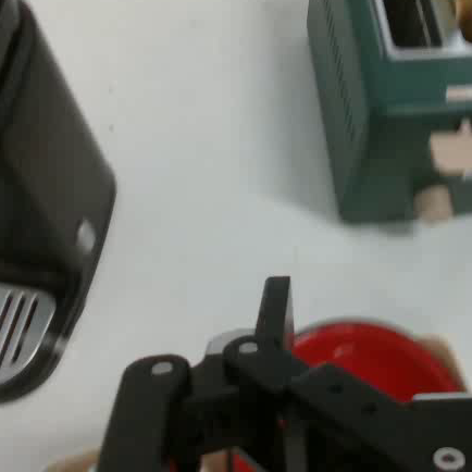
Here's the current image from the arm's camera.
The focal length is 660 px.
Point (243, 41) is 0.0 cm above the tabletop.
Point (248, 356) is 35.5 cm above the tabletop.
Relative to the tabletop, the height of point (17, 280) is 2.3 cm.
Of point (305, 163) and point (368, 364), point (305, 163) is lower.
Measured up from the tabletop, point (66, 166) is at 10.2 cm.
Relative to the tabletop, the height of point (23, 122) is 17.3 cm.
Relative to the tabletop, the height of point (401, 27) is 10.3 cm.
